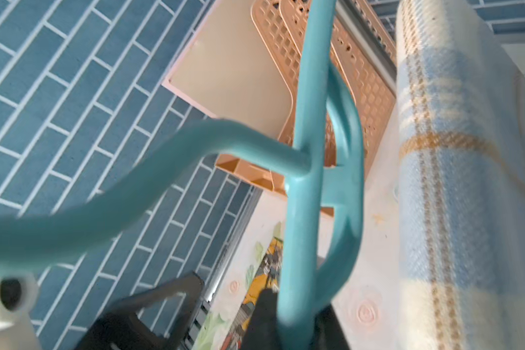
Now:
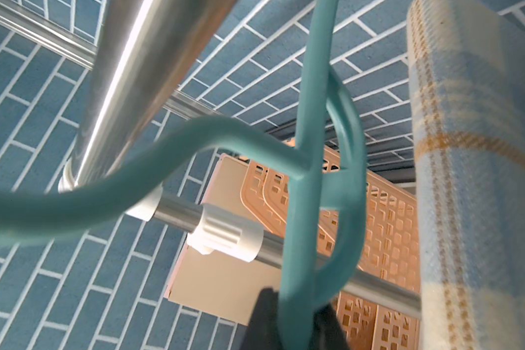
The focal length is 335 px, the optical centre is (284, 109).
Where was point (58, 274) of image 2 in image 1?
[63, 35]
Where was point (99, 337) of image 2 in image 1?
[96, 104]
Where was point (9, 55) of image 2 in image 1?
out of view
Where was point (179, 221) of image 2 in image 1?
out of view
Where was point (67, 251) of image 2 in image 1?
[73, 16]
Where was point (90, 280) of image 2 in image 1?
[92, 51]
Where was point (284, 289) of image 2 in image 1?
moved
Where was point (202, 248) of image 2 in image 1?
out of view
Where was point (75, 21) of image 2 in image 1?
out of view
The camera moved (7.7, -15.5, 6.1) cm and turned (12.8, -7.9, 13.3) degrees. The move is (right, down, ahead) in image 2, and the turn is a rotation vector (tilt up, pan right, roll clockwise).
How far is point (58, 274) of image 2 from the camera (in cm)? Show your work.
In image 1: (63, 35)
Lens distortion: small, but non-square pixels can throw off triangulation
Depth by eye ~ 53.3 cm
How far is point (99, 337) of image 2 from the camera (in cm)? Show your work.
In image 1: (96, 104)
Lens distortion: small, but non-square pixels can throw off triangulation
Depth by eye ~ 54.5 cm
